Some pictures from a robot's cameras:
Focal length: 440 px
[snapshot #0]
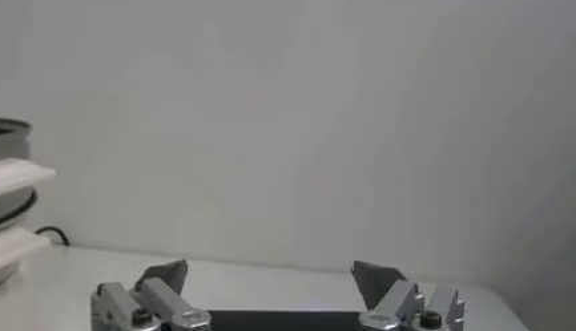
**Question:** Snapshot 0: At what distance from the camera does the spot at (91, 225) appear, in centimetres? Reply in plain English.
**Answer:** That's 67.5 cm.

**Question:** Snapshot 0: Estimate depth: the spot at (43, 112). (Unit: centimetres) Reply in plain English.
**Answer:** 65.0 cm.

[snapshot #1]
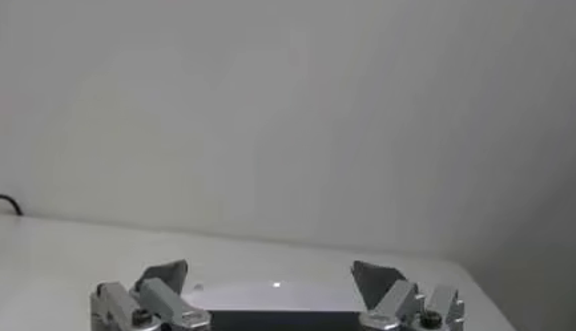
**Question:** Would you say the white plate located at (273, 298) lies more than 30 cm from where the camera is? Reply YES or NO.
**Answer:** YES.

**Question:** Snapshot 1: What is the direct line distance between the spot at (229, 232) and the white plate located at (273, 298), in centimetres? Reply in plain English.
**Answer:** That's roughly 18.7 cm.

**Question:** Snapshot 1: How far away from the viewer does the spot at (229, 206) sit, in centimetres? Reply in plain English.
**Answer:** Somewhere near 62.5 cm.

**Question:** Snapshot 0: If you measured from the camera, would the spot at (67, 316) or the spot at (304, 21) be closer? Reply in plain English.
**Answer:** Looks like the spot at (67, 316).

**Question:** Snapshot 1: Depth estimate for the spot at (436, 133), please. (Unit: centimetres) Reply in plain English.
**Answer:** 59.5 cm.

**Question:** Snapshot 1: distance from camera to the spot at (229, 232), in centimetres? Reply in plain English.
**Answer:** 63.4 cm.

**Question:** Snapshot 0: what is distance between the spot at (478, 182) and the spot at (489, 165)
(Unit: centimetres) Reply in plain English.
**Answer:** It's about 2.7 cm.

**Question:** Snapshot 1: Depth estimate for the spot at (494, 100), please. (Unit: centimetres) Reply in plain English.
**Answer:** That's 58.3 cm.

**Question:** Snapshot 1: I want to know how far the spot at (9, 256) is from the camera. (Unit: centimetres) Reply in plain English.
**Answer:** 50.6 cm, roughly.

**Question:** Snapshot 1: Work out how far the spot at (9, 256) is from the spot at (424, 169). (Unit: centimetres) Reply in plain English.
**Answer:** About 54.4 cm.

